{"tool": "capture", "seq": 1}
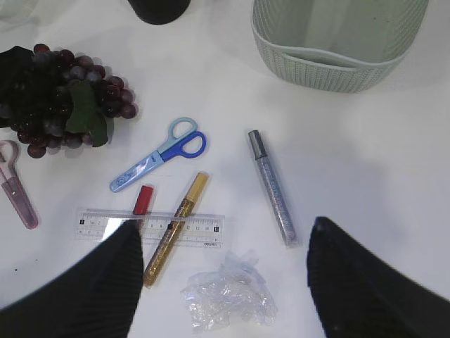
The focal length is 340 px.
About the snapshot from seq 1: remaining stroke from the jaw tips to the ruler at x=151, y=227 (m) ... 0.21
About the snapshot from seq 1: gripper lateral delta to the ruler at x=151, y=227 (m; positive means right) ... -0.07
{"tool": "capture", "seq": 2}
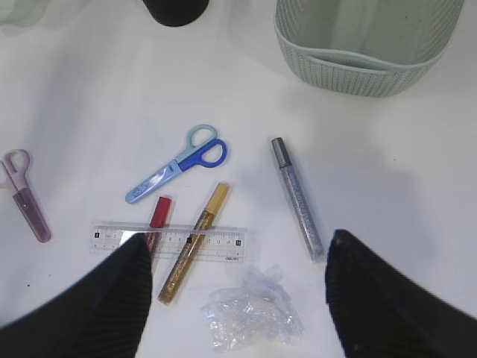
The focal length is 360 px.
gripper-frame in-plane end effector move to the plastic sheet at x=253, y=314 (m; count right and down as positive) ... [+0.02, +0.20]
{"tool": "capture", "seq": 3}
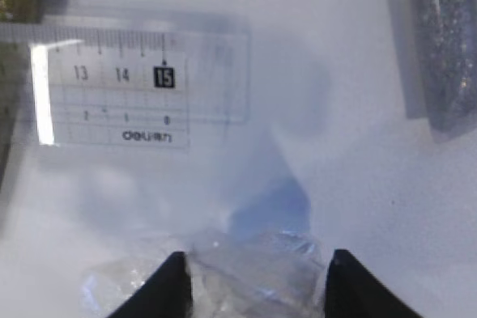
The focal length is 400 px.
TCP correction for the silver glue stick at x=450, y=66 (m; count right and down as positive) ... [+0.05, -0.06]
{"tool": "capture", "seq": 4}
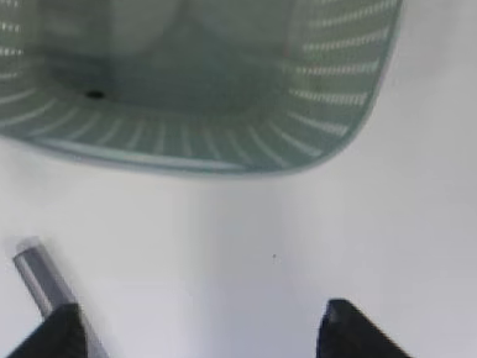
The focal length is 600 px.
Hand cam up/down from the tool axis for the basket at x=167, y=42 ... up
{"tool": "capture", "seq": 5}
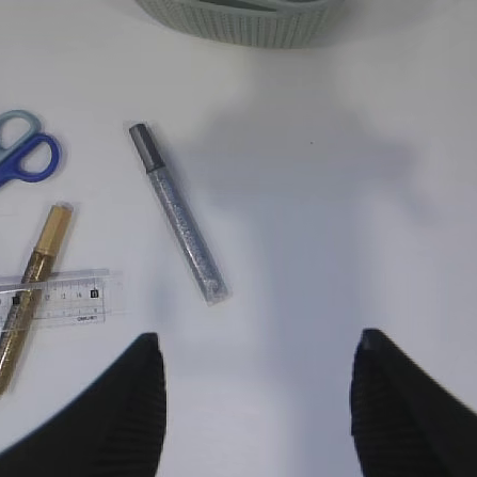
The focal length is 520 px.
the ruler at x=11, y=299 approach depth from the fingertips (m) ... 0.20
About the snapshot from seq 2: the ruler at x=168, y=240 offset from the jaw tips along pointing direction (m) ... 0.21
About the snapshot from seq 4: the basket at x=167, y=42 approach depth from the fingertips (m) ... 0.18
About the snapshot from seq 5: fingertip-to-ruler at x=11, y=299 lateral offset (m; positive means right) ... -0.15
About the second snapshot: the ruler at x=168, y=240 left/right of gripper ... left
